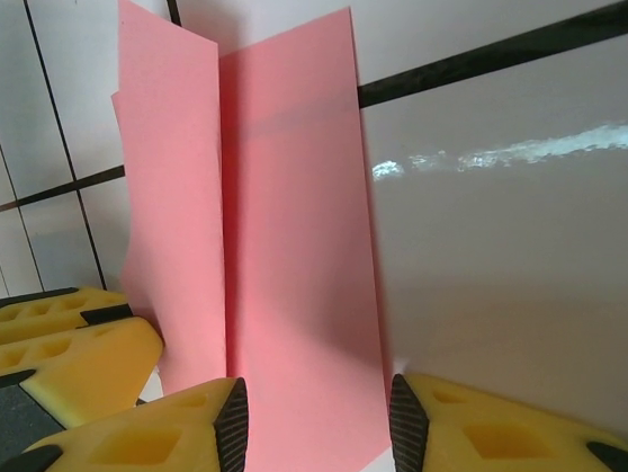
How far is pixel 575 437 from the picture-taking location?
6.4 cm

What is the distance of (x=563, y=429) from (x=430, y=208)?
4.0 cm

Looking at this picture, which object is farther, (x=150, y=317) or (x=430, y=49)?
(x=150, y=317)

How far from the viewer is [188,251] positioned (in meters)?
0.13

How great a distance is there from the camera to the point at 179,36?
10.2 centimetres

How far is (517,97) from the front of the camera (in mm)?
64

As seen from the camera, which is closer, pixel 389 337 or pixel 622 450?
pixel 622 450

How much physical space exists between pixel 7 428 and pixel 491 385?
12.7 centimetres

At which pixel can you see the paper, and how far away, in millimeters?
[289,242], 105 millimeters

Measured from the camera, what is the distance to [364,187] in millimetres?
87

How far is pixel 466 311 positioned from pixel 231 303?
71 mm

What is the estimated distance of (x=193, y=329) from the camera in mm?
141

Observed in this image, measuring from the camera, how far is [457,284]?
3.08 inches

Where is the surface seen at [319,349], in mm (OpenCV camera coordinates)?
(1, 27, 108)

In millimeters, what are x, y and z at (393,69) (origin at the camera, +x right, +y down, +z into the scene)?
(14, -29, 76)

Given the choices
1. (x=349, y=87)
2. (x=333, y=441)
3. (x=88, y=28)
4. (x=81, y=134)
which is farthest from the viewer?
(x=81, y=134)

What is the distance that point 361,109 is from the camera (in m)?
0.08

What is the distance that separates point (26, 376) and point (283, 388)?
0.07 metres
